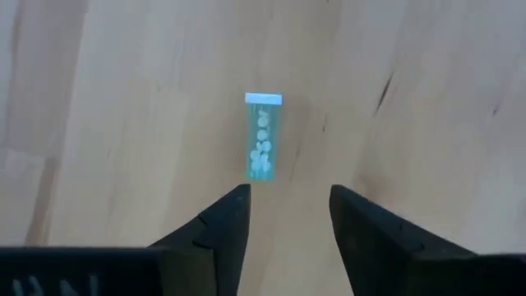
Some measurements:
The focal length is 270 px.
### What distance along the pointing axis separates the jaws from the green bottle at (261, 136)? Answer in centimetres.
9.5

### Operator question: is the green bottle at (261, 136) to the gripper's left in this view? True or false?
true

